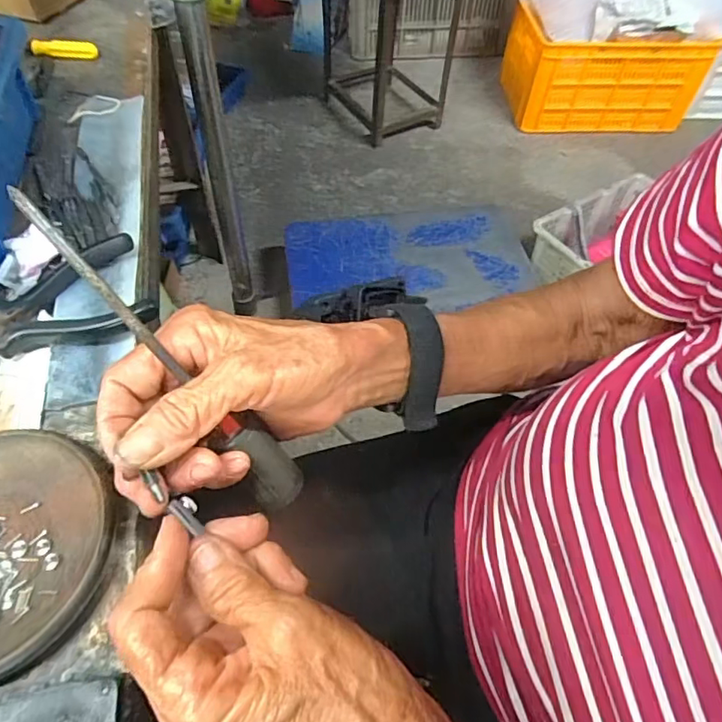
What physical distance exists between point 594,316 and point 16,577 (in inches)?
13.22

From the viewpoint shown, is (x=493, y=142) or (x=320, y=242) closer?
(x=320, y=242)

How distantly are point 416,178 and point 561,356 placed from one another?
1238 mm

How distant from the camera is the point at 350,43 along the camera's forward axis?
1.848 m

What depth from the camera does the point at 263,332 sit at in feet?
0.771

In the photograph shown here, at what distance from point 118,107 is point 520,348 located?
42.1 cm

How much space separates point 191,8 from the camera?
0.615 meters

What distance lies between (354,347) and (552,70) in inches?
58.94

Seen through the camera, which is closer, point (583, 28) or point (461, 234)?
point (461, 234)

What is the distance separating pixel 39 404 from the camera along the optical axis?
31.5cm

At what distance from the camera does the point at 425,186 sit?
4.770ft

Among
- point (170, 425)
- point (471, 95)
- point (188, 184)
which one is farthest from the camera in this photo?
point (471, 95)

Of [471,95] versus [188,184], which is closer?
[188,184]

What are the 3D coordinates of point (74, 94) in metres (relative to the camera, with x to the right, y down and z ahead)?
(-0.279, -0.261, 0.506)

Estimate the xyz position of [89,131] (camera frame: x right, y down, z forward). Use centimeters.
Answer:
(-23.8, -20.1, 45.7)

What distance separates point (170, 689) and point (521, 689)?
179mm

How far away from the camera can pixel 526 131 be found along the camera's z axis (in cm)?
158.0

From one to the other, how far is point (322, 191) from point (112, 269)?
1.143 metres

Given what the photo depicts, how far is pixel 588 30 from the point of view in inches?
58.72

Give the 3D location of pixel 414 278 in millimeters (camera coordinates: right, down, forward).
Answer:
(106, -170, 1095)

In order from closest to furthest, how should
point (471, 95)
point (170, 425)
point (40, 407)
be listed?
point (170, 425) → point (40, 407) → point (471, 95)

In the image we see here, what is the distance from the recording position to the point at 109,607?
0.256m

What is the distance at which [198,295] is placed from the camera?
1.239 m
